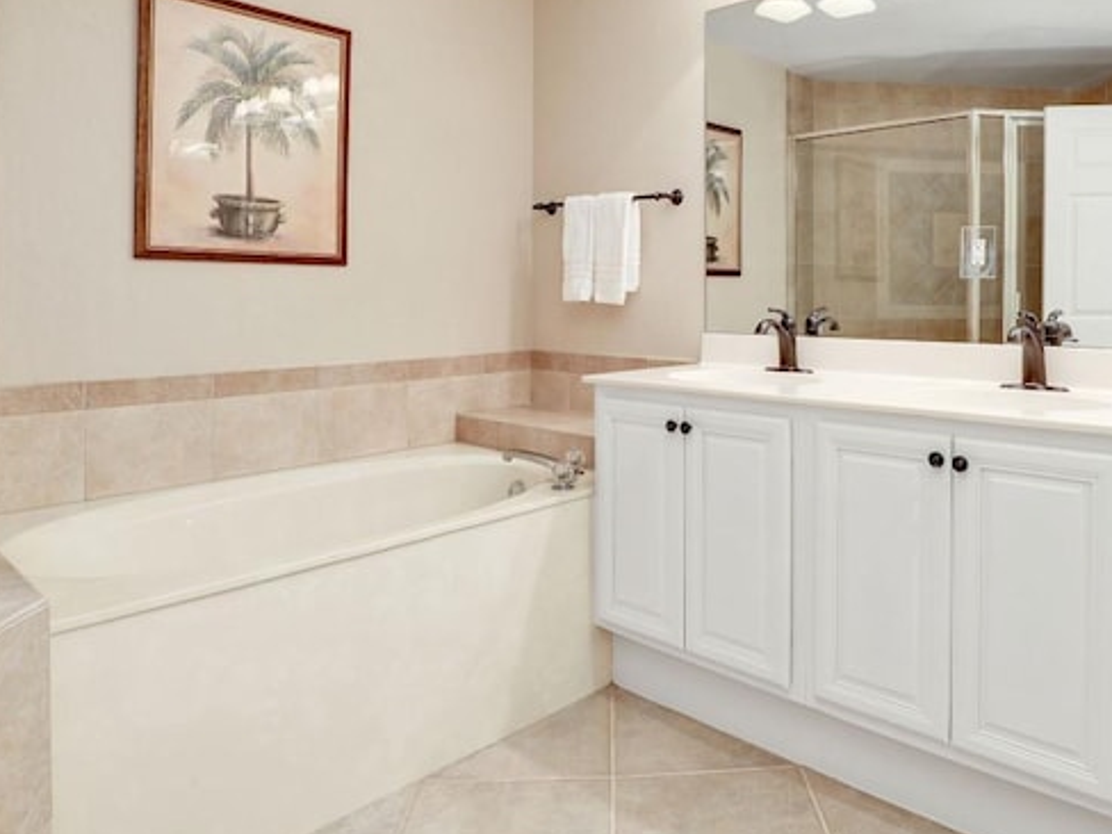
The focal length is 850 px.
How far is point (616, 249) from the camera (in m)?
2.965
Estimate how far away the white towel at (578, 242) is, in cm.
306.4
